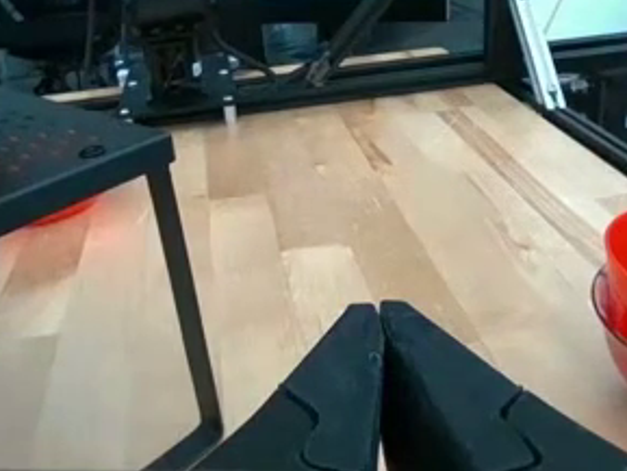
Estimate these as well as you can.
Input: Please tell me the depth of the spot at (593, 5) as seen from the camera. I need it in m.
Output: around 3.247 m
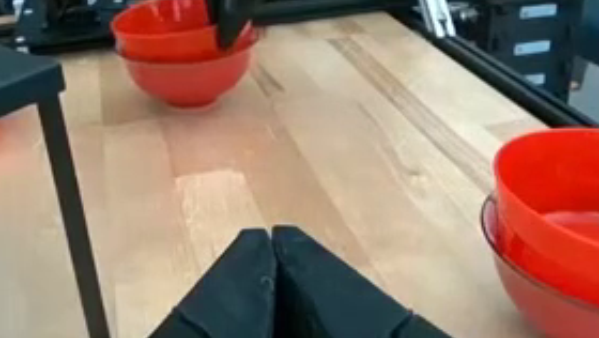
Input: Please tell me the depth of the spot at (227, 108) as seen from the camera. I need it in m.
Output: around 0.581 m
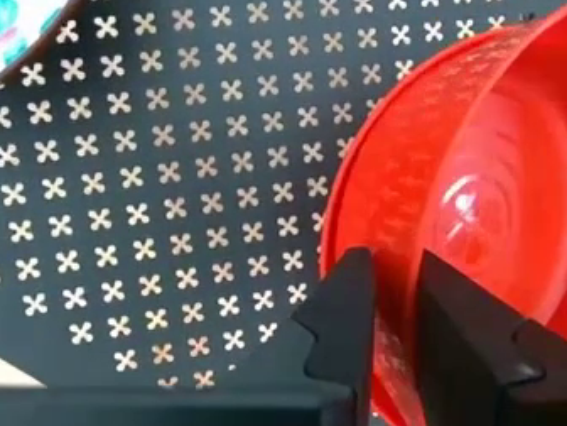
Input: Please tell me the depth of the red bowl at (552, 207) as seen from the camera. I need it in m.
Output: around 0.150 m
